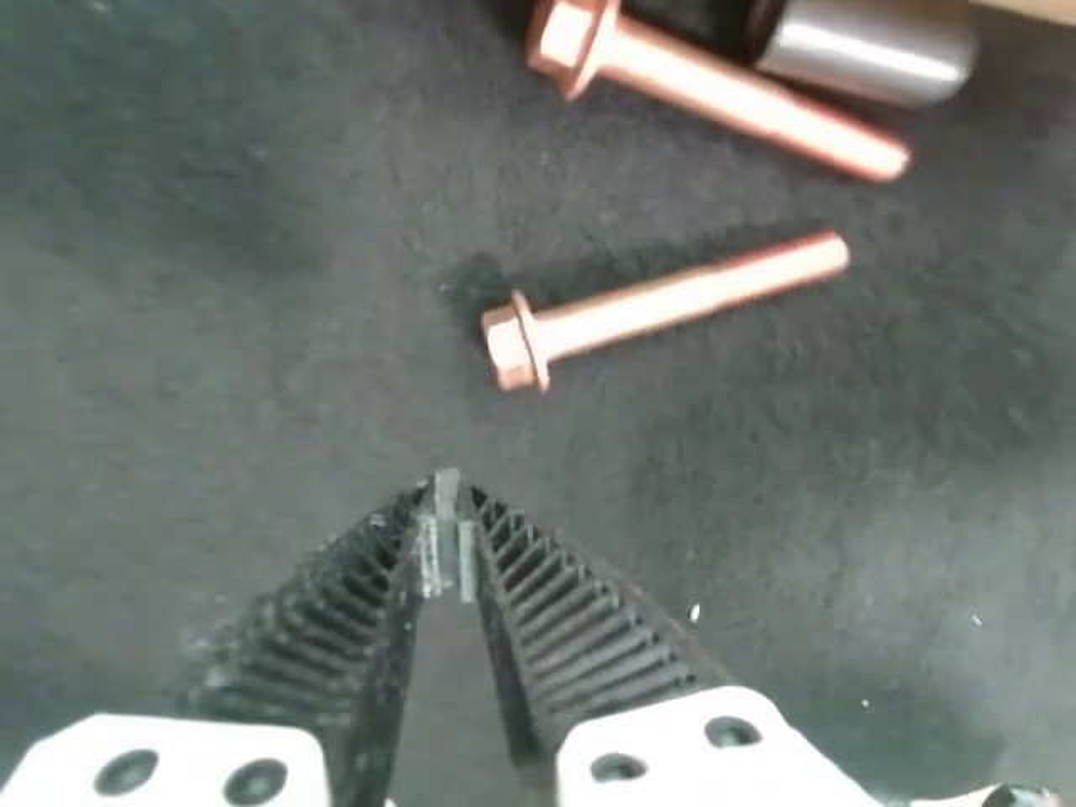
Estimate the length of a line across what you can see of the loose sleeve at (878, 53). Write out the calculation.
Physical span ≈ 3.9 cm
Edge pixels: (748, 53), (974, 53)
Apparent span = 974 - 748 = 226 px
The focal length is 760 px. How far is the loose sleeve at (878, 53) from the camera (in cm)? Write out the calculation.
Depth = focal length × physical span / apparent span = 760 × 3.9 / 226 = 13.1 cm
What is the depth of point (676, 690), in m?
0.087
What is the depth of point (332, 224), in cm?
15.4
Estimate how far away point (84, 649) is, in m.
0.190
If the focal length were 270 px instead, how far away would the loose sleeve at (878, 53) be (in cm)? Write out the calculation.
Depth = focal length × physical span / apparent span = 270 × 3.9 / 226 = 4.7 cm
